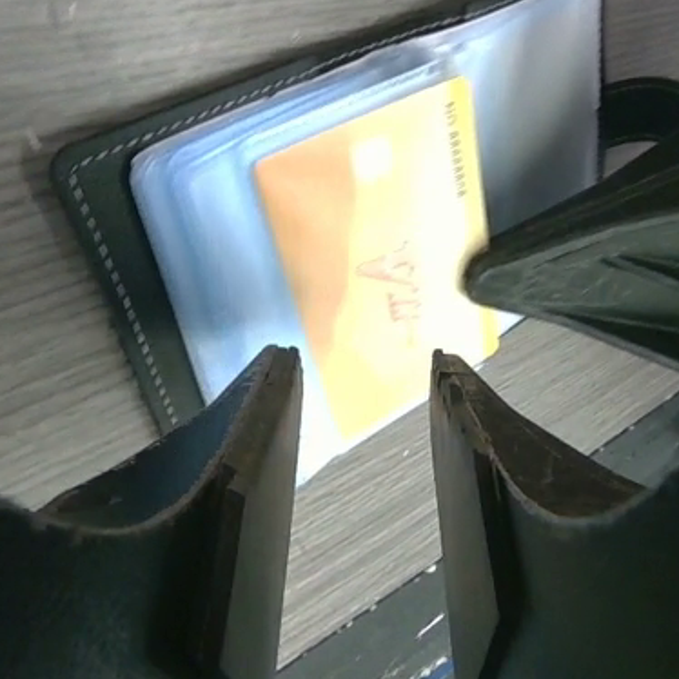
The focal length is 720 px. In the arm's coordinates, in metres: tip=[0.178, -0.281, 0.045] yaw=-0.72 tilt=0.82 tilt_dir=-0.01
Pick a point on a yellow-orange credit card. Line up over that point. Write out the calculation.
Yellow-orange credit card: pixel (374, 211)
Going straight down, the gripper lands at: (299, 328)
Error right in the picture ≈ 0.019 m
Error up in the picture ≈ 0.025 m
Picture right, in the arm's axes = (cos(yaw), sin(yaw)) = (cos(-0.72), sin(-0.72)) = (0.752, -0.659)
Picture up, in the arm's axes = (-sin(yaw), cos(yaw)) = (0.659, 0.752)
Move = error right · picture right + error up · picture up = 0.019 · (0.752, -0.659) + 0.025 · (0.659, 0.752) = (0.031, 0.006) m
Target = tip + move = (0.178, -0.281) + (0.031, 0.006) = (0.209, -0.275) m
Length of the move = √(0.031² + 0.006²) = 0.032 m
Lined up to begin with (within 0.02 m)? 0.032 ≥ 0.02, so no
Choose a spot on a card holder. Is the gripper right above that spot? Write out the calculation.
Card holder: pixel (529, 62)
Going straight down, the gripper lands at: (299, 328)
Error right in the picture ≈ 0.072 m
Error up in the picture ≈ 0.056 m
Picture right, in the arm's axes = (cos(yaw), sin(yaw)) = (cos(-0.72), sin(-0.72)) = (0.752, -0.659)
Picture up, in the arm's axes = (-sin(yaw), cos(yaw)) = (0.659, 0.752)
Move = error right · picture right + error up · picture up = 0.072 · (0.752, -0.659) + 0.056 · (0.659, 0.752) = (0.091, -0.005) m
Target = tip + move = (0.178, -0.281) + (0.091, -0.005) = (0.269, -0.286) m
Length of the move = √(0.091² + (-0.005)²) = 0.091 m
Lined up (within 0.02 m)? 0.091 ≥ 0.02, so no
